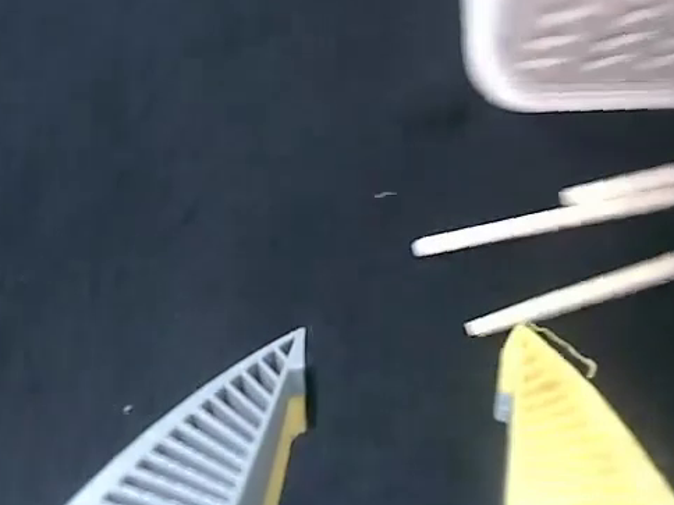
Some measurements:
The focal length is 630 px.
Prompt: Does the spot at pixel <354, 9> or the basket at <635, 24> sit farther from the camera?
Response: the spot at pixel <354, 9>

